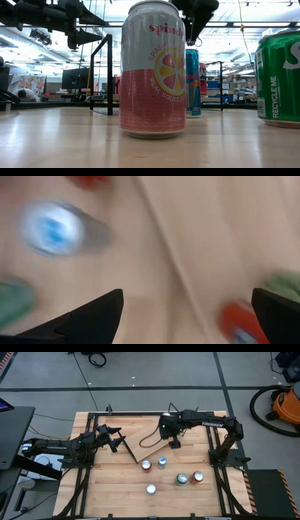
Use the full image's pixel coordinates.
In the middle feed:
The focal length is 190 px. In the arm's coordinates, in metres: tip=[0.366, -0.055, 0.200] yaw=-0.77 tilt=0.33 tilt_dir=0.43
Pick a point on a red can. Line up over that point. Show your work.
Red can: pixel (242, 330)
Going straight down, the gripper lands at: (164, 267)
Gap right in the picture ≈ 0.094 m
Gap up in the picture ≈ -0.075 m
Picture right, in the arm's axes = (cos(yaw), sin(yaw)) = (cos(-0.77), sin(-0.77)) = (0.718, -0.696)
Picture up, in the arm's axes = (-sin(yaw), cos(yaw)) = (0.696, 0.718)
Move = gap right × picture right + gap up × picture up = 0.094 × (0.718, -0.696) + (-0.075) × (0.696, 0.718) = (0.015, -0.119) m
Goal = tip + move = (0.366, -0.055) + (0.015, -0.119) = (0.381, -0.174) m
Distance to move = √(0.015² + (-0.119)²) = 0.120 m
Lined up to begin with (within 0.02 m)? 0.120 ≥ 0.02, so no
